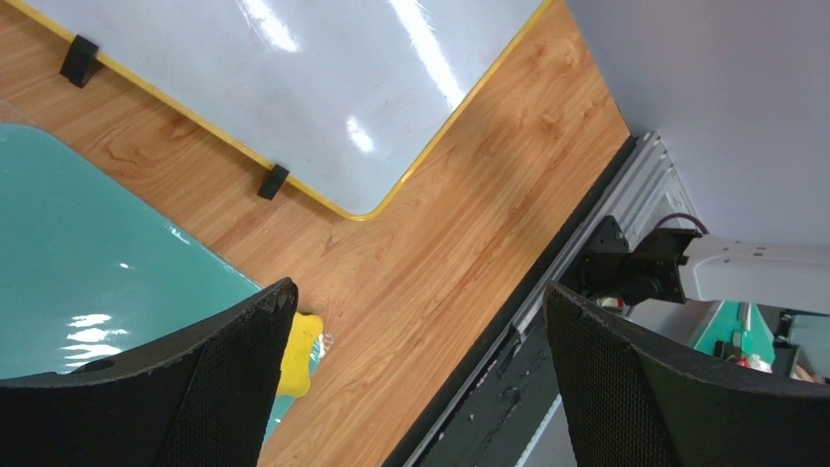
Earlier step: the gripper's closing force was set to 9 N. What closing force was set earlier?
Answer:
9 N
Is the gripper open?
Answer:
Yes, its two black fingers are spread apart.
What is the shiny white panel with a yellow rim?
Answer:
Probably a whiteboard
how much further does the gripper need to advance to be level with the whiteboard at column 321, row 78
Answer:
About 229 mm
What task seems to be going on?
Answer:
The gripper seems to be handling a small yellow object on a wood-look table.
Is the whiteboard at column 321, row 78 positioned to the left or right of the gripper in this frame?
Answer:
Left
